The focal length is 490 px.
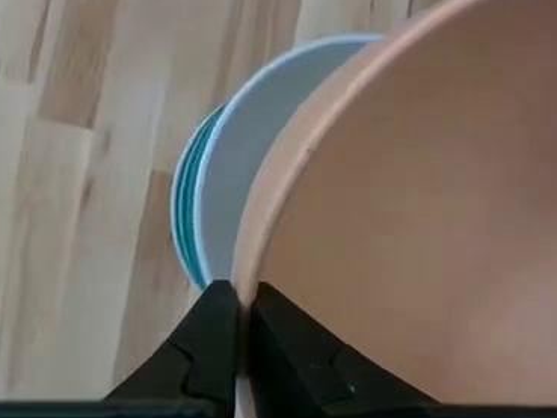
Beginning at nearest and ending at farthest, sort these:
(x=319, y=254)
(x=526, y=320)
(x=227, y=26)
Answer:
(x=319, y=254)
(x=526, y=320)
(x=227, y=26)

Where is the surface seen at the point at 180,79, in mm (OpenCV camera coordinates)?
(-72, -94, 352)

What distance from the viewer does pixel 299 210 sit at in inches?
4.75

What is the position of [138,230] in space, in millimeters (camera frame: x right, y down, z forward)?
(-101, 15, 342)

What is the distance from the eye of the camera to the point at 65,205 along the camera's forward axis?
0.323m

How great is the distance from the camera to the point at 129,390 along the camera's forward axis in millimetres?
59

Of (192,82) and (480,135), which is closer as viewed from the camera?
(480,135)

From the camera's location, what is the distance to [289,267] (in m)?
0.123

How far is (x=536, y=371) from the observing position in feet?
0.541

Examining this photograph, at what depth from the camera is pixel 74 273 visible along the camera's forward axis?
0.326m

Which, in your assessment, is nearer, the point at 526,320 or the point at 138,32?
the point at 526,320

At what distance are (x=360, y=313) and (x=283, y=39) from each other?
28.9cm

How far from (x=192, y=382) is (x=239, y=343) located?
0.027 metres

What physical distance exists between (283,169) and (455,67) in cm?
5.6

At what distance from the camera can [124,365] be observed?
1.116ft

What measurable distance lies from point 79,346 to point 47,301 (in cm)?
4.0

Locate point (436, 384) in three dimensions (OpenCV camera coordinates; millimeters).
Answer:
(48, 54, 156)

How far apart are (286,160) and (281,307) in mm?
29

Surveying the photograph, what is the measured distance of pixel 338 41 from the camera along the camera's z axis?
21.8 centimetres

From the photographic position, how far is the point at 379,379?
6.6cm

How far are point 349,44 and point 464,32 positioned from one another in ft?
0.351

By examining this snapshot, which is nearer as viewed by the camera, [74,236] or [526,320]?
[526,320]

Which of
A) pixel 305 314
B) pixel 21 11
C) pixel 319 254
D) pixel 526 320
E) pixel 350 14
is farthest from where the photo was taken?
pixel 350 14
